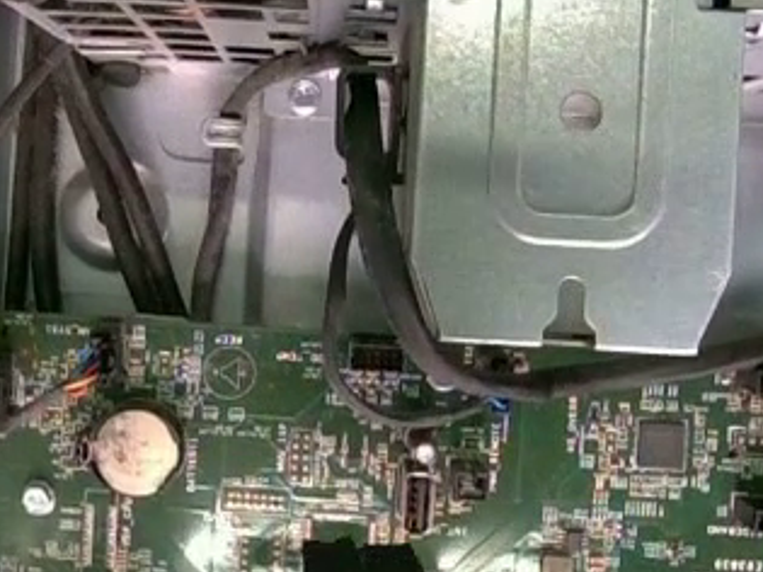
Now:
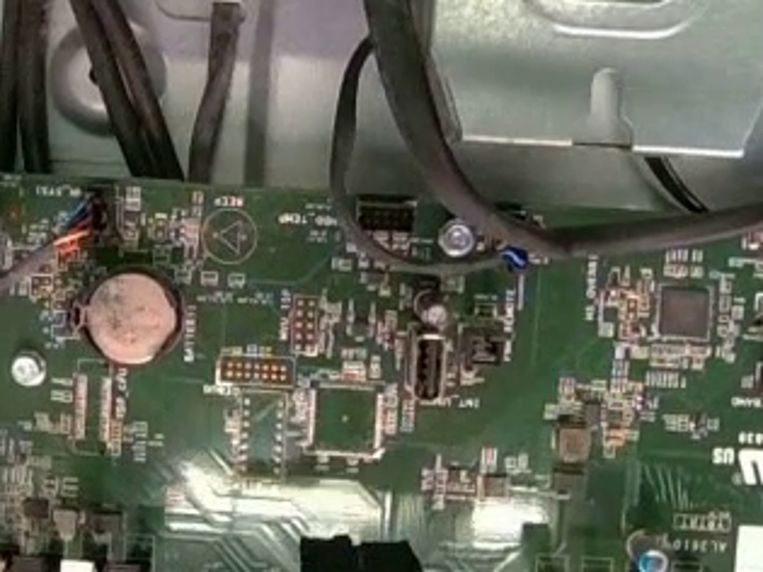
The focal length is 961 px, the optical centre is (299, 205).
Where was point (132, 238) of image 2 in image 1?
[137, 374]
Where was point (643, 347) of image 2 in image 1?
[622, 478]
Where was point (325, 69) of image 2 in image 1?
[320, 210]
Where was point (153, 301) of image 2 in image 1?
[157, 436]
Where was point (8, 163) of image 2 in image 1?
[19, 298]
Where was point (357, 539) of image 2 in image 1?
out of view
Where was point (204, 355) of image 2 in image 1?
[206, 485]
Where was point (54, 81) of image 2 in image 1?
[63, 218]
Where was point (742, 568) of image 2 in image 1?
out of view
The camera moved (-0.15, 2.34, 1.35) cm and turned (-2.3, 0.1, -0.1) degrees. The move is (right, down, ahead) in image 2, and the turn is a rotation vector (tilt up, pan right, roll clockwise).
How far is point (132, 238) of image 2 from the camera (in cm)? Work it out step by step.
Match in image 1: (137, 374)
Lens distortion: small
Corrected for the turn = (137, 374) rotated by (2.3, -0.1, 0.1) degrees = (136, 334)
Shift in y = 334 − 238 = 96 px
Pixels from centre = 334 − 205 = 129 px
Depth = (focal length × move down − pixels from centre × move ahead) ÷ shift = (961 × 2.34 − 129 × 1.35) ÷ 96 = (2248.74 − 174.15) ÷ 96 = 2074.59 ÷ 96 = 21.6 cm
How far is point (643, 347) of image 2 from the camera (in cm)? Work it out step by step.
Match in image 1: (622, 478)
Lens distortion: small
Corrected for the turn = (622, 478) rotated by (2.3, -0.1, 0.1) degrees = (616, 437)
Shift in y = 437 − 347 = 90 px
Pixels from centre = 437 − 205 = 232 px
Depth = (focal length × move down − pixels from centre × move ahead) ÷ shift = (961 × 2.34 − 232 × 1.35) ÷ 90 = (2248.74 − 313.2) ÷ 90 = 1935.54 ÷ 90 = 21.5 cm
